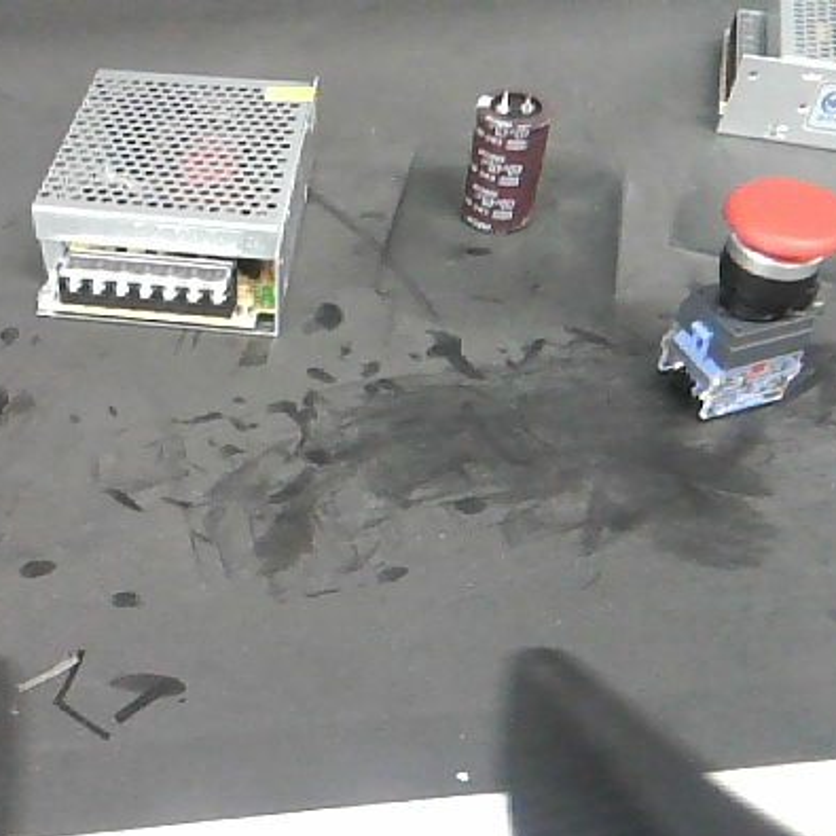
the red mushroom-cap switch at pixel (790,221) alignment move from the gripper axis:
right 6.6 in and up 0.8 in
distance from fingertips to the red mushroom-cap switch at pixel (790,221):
11.2 in
